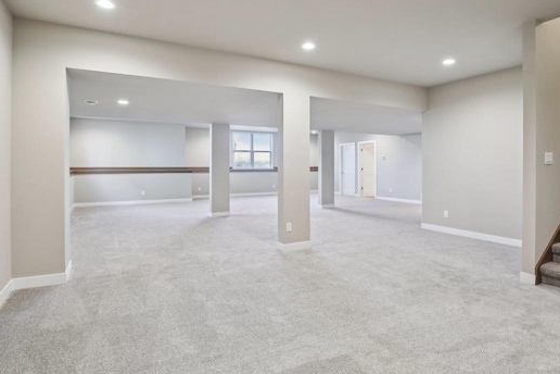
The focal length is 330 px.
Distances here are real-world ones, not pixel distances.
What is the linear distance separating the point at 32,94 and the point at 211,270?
2527 mm

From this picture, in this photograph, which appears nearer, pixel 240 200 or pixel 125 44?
pixel 125 44

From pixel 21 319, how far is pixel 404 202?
32.0 ft

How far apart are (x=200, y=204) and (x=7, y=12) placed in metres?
7.39

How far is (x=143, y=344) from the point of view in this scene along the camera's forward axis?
2.22m

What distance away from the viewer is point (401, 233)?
5745 mm

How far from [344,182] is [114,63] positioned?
10.7 metres

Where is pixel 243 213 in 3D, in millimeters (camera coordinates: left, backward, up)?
(896, -8219, -648)

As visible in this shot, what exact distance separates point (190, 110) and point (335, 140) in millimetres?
8422

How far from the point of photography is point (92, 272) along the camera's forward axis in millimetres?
3735

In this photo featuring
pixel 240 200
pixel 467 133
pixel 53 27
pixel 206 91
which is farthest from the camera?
pixel 240 200

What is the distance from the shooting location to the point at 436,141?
587 cm

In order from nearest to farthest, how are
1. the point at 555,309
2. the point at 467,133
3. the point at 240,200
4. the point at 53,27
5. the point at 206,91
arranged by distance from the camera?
the point at 555,309, the point at 53,27, the point at 206,91, the point at 467,133, the point at 240,200

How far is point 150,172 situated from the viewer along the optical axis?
10.2 metres

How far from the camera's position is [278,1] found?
280cm

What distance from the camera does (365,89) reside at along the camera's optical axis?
5185 millimetres

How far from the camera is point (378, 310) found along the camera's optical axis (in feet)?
8.81

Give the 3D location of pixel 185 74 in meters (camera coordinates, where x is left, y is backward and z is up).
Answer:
(1.12, -3.84, 1.33)

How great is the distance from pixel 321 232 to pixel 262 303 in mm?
3155

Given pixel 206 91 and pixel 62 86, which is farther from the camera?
pixel 206 91

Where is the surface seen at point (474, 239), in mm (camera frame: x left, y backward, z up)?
(-3078, -5187, -824)

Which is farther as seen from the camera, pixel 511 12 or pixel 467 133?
pixel 467 133

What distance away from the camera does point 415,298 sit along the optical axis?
9.60ft
